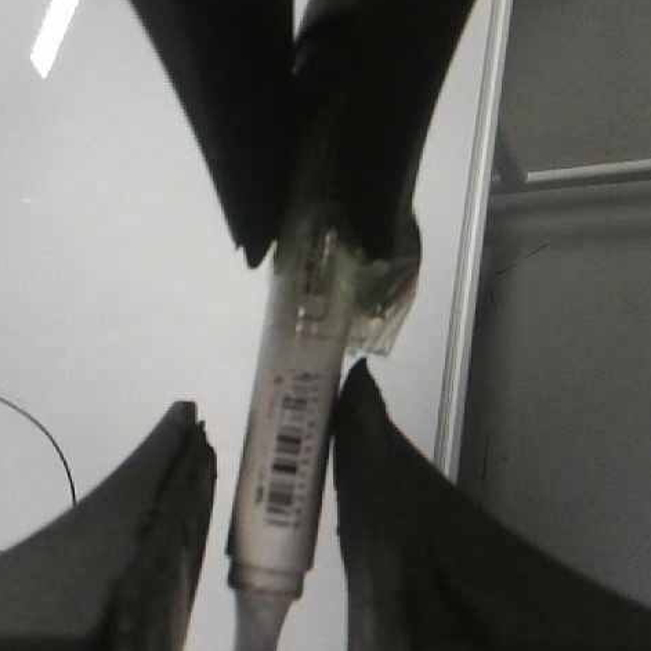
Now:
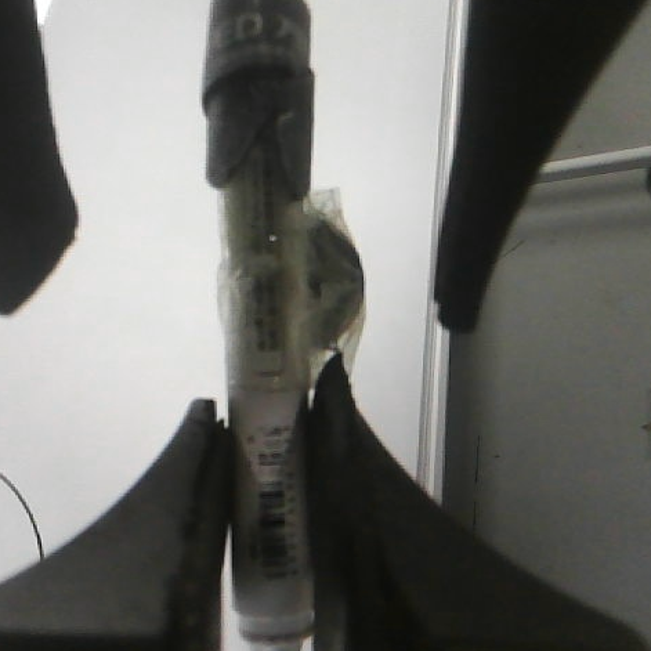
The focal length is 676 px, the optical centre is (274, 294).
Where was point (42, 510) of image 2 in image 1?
[76, 461]
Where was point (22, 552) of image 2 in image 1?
[57, 499]
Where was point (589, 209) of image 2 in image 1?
[613, 217]
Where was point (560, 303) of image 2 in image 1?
[578, 309]
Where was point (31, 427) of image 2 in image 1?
[70, 382]
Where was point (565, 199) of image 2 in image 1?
[590, 206]
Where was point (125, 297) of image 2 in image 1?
[163, 266]
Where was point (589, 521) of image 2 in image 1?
[594, 526]
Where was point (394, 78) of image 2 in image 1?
hidden
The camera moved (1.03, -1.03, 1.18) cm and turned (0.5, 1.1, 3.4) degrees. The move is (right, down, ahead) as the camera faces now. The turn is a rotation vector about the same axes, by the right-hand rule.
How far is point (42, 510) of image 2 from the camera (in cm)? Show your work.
In image 1: (76, 461)
Lens distortion: small
Without the rotation = (76, 461) rotated by (-0.5, -1.1, -3.4) degrees = (72, 480)
Shift in x = 72 − 42 = 30 px
Pixels from centre = 72 − 274 = -202 px
Depth = (focal length × move right − pixels from centre × move ahead) ÷ shift = (676 × 1.03 − (-202) × 1.18) ÷ 30 = (696.28 − (-238.36)) ÷ 30 = 934.64 ÷ 30 = 31.2 cm
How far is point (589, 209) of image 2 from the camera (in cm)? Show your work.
In image 1: (613, 217)
Lens distortion: small
Without the rotation = (613, 217) rotated by (-0.5, -1.1, -3.4) degrees = (592, 204)
Shift in y = 204 − 209 = -5 px, too small to triangulate
Depth ≈ 115.7 cm
